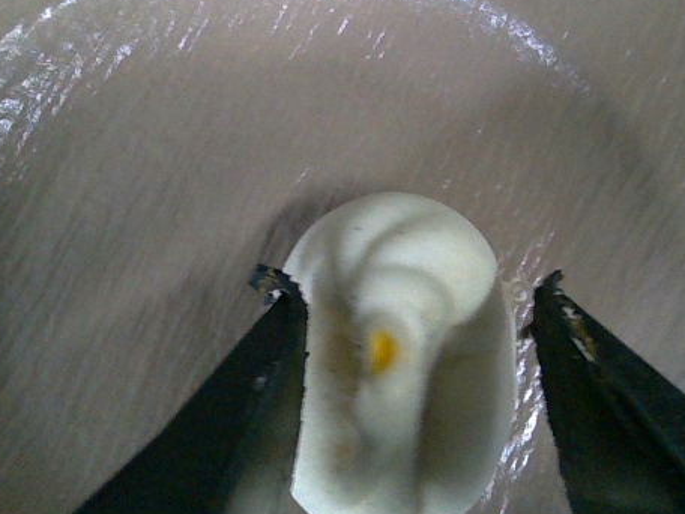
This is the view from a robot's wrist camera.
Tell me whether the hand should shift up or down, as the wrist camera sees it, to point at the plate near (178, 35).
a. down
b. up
b
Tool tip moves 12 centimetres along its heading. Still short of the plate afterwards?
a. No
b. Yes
a
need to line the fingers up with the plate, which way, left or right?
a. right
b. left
b
